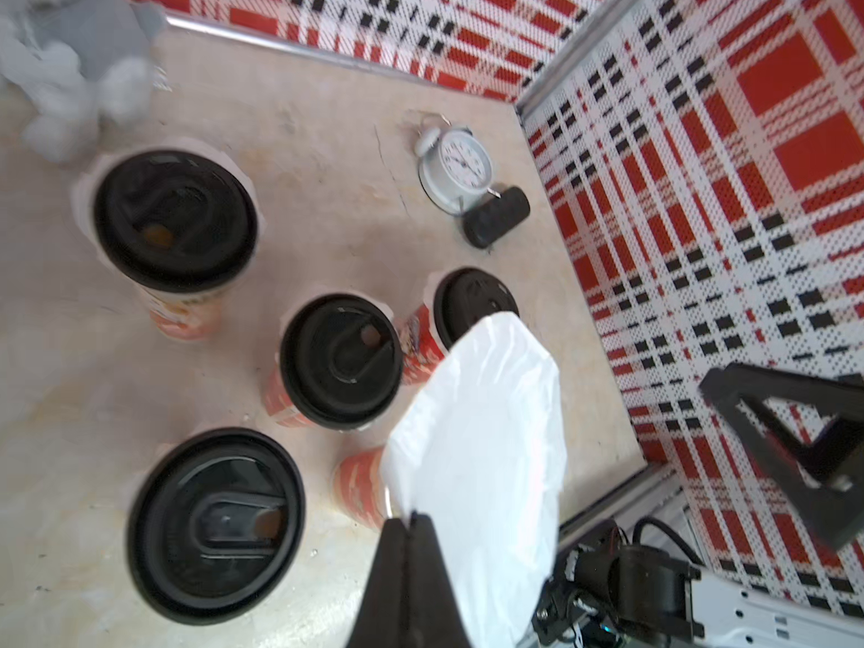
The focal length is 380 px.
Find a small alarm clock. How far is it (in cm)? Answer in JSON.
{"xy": [456, 163], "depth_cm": 57.9}
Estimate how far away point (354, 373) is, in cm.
24.9
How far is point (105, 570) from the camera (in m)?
0.297
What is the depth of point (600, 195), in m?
0.746
